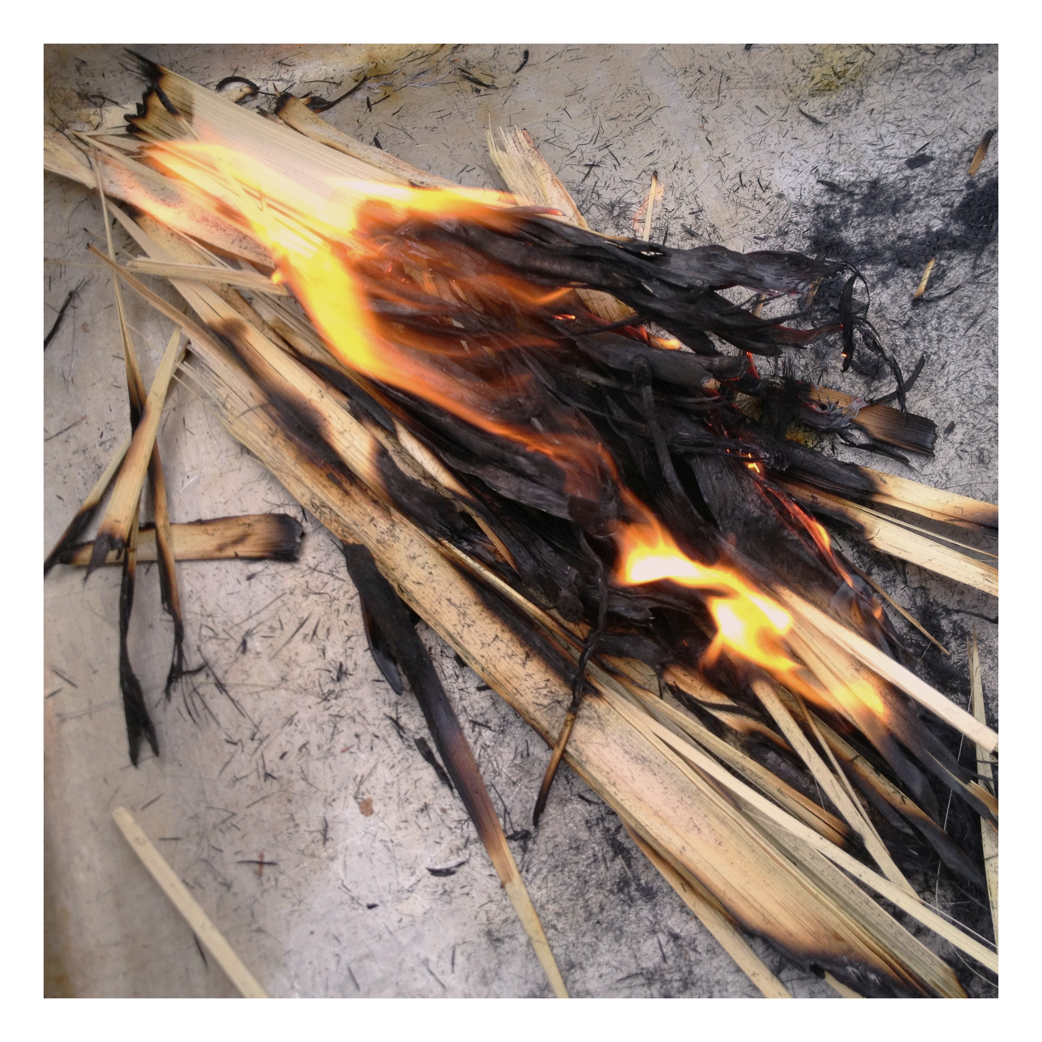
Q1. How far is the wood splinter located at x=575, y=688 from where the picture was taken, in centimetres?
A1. approximately 38.2 centimetres

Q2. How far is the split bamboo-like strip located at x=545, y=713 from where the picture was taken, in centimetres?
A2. approximately 38.9 centimetres

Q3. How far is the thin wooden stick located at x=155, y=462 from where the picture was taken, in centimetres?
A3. approximately 40.9 centimetres

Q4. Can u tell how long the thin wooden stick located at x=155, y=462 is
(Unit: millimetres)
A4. approximately 298 millimetres

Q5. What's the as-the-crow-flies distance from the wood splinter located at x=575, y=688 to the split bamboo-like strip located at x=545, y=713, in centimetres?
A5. approximately 2.2 centimetres

